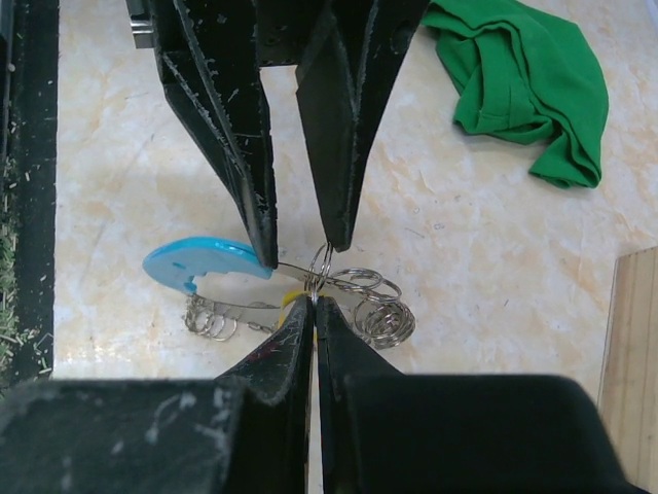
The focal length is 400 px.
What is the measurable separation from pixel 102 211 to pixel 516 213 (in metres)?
0.367

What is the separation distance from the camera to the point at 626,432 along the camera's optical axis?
318 millimetres

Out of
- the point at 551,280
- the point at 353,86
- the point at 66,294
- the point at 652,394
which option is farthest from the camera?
the point at 551,280

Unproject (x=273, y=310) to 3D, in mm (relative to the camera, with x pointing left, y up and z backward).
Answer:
(42, -46, -311)

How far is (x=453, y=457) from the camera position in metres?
0.030

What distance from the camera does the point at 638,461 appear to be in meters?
0.300

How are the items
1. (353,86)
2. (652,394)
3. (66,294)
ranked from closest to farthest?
(353,86)
(66,294)
(652,394)

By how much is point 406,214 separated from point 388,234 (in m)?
0.028

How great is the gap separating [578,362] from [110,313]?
1.290 ft

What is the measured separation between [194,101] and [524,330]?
1.103 ft

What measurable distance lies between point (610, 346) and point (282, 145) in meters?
0.351

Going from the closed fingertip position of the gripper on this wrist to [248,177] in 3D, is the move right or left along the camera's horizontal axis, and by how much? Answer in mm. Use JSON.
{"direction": "left", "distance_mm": 21}

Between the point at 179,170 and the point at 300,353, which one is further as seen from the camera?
the point at 179,170

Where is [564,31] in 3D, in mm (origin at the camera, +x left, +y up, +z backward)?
(-250, 232, -422)

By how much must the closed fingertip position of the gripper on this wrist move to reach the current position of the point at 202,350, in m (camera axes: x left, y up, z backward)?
(0.088, -0.053, -0.143)

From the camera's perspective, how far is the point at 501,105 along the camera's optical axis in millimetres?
374

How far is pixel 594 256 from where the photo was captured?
400 mm

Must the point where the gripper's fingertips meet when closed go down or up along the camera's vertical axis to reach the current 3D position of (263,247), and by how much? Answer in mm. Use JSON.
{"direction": "up", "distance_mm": 21}

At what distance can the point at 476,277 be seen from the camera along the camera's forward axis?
36.2 cm

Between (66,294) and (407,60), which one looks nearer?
(66,294)

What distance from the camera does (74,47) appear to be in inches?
13.29

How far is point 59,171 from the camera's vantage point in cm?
30.5

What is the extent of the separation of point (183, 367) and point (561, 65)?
43.7 cm

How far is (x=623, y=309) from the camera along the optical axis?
1.221ft

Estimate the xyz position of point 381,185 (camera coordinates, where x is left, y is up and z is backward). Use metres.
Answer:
(-0.048, 0.059, -0.367)

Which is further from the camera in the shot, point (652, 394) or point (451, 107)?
point (451, 107)

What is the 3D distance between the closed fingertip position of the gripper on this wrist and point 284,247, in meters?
0.184
